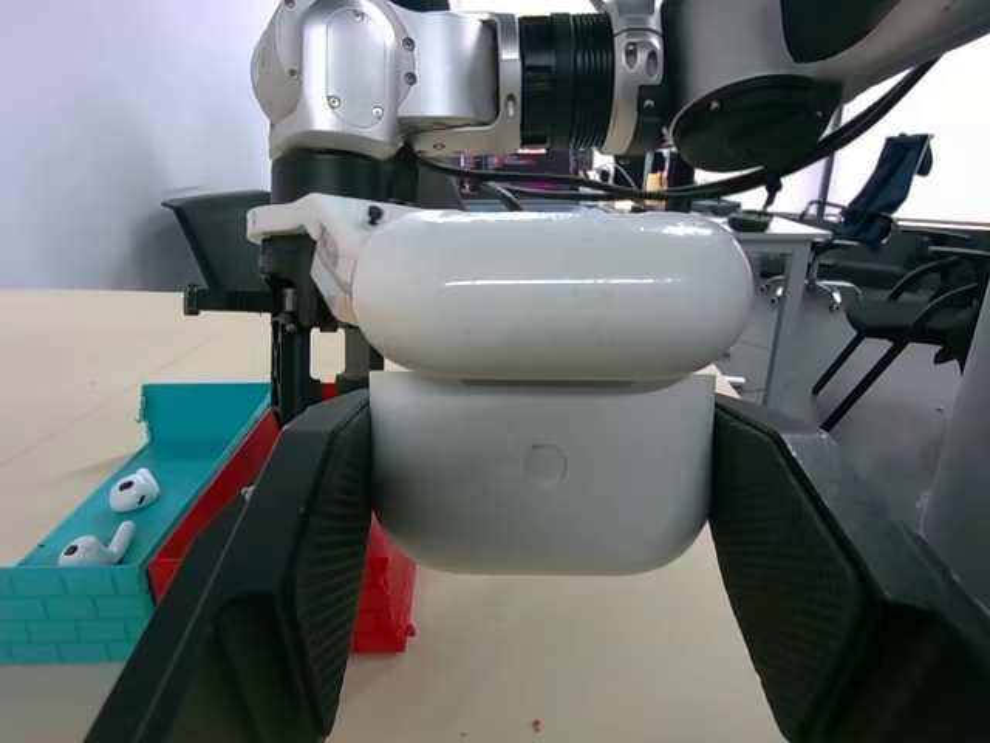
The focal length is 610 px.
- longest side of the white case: 4.9 centimetres.
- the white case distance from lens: 8.4 centimetres.
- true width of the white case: 2.7 centimetres.
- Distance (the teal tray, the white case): 21.6 centimetres.
